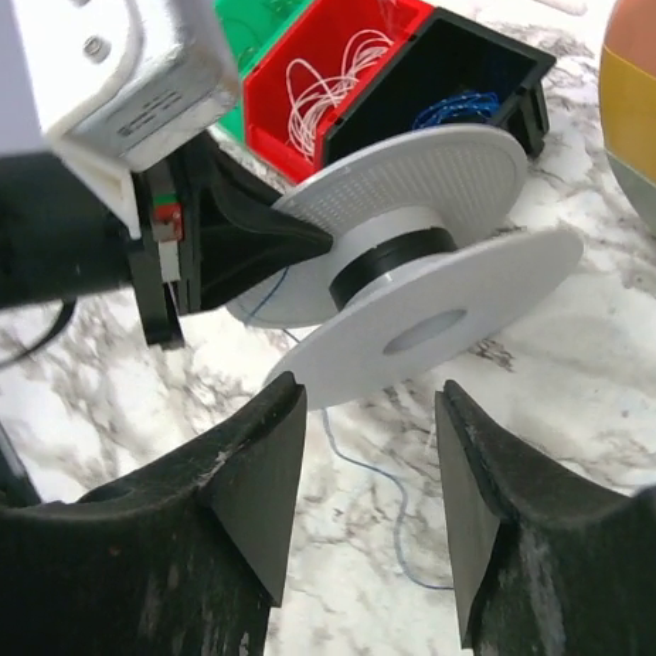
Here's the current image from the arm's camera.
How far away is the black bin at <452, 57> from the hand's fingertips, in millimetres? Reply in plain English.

About 408 millimeters.

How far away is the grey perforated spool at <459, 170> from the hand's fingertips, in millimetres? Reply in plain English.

About 178 millimeters.

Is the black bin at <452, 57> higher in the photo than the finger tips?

Yes.

